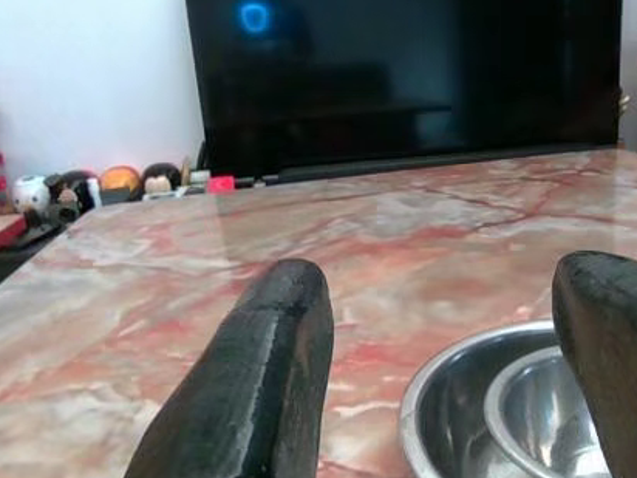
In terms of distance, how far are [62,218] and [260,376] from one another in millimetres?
1611

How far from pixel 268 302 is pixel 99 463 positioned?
0.31 metres

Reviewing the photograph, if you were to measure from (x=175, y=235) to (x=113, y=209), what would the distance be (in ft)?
0.74

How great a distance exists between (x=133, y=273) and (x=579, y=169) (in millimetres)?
640

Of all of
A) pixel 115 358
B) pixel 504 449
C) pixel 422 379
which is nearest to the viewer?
pixel 504 449

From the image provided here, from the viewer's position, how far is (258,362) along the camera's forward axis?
0.07m

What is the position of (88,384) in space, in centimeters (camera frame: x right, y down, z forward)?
(-15.5, 9.8, 43.8)

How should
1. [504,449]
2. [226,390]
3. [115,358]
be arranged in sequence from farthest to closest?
[115,358] > [504,449] > [226,390]

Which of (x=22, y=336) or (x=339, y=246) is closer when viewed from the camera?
(x=22, y=336)

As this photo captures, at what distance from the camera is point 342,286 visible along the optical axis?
55.1 cm

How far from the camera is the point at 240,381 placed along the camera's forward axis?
6.6 centimetres

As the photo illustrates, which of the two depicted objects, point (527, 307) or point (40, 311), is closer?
point (527, 307)

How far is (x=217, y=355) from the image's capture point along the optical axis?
7.2 centimetres

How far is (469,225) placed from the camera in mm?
685

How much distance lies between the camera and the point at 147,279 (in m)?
0.63

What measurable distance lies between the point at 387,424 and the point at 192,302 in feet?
0.87

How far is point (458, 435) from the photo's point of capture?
26.8 centimetres

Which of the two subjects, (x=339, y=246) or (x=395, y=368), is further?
(x=339, y=246)

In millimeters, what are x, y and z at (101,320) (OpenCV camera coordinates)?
(-182, 69, 544)

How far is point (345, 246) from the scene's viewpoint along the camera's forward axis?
663 millimetres

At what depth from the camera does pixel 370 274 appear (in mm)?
573

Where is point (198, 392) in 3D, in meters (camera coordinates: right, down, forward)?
(-0.012, 0.016, 0.066)

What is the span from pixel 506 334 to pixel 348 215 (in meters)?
0.46
